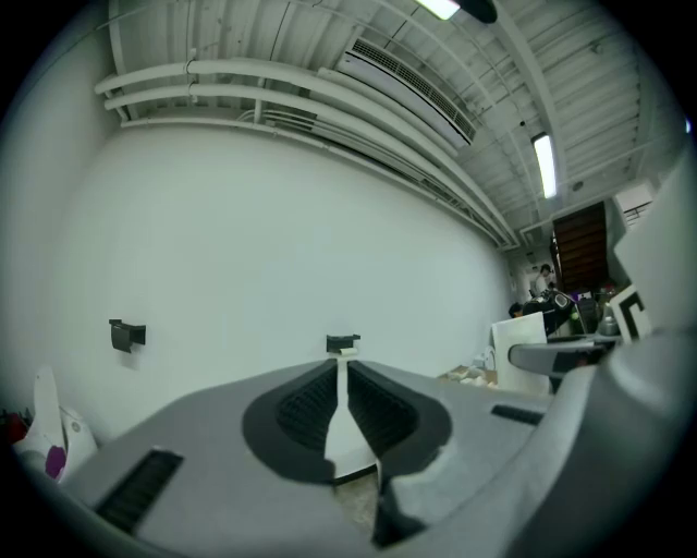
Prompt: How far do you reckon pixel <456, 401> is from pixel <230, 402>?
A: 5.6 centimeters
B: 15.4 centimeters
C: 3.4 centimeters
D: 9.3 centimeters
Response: D

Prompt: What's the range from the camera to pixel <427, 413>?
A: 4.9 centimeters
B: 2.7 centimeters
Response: A

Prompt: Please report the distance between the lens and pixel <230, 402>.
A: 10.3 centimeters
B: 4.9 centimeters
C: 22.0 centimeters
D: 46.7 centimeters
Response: B

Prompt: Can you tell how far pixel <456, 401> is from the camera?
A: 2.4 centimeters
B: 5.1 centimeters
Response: B

